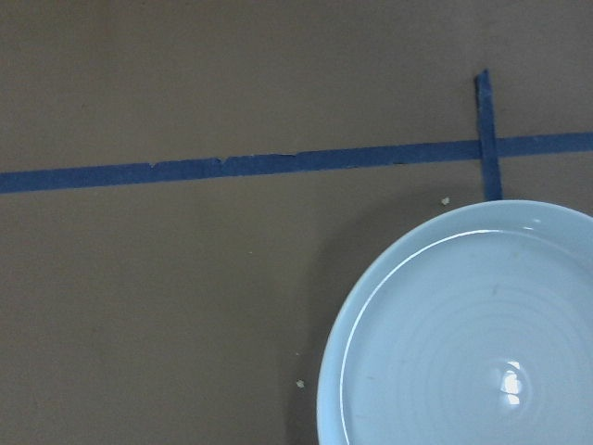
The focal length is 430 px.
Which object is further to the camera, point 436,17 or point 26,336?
point 436,17

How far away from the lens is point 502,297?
0.21 metres

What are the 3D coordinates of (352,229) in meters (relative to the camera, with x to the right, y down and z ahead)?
(0.027, 0.002, 0.213)

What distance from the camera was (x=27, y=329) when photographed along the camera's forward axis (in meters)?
0.20

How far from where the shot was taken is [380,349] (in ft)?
0.66

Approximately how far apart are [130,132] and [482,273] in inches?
7.11

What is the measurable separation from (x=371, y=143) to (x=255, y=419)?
14.6cm

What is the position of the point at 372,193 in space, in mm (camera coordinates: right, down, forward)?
(38, -16, 214)

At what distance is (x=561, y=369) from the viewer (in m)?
0.21

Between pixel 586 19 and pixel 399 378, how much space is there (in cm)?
21.1

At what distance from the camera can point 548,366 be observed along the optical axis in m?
0.21

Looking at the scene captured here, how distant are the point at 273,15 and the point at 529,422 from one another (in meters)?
0.23

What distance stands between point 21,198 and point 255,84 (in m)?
0.12

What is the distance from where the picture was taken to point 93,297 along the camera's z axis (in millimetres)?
202

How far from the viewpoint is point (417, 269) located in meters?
0.20

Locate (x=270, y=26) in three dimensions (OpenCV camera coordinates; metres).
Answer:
(-0.013, -0.098, 0.212)

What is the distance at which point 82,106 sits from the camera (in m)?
0.20

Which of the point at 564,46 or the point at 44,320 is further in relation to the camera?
the point at 564,46

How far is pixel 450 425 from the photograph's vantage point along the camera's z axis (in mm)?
203

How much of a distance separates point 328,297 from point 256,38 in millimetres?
132
